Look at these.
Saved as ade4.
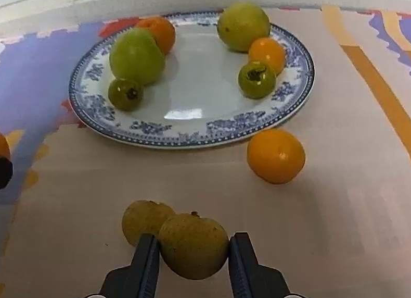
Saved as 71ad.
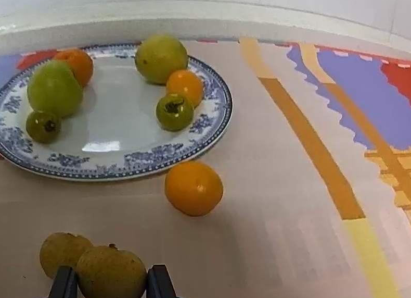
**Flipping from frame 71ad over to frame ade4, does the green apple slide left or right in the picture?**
right

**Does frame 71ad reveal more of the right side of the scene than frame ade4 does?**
yes

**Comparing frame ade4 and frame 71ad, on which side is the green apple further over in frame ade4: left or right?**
right

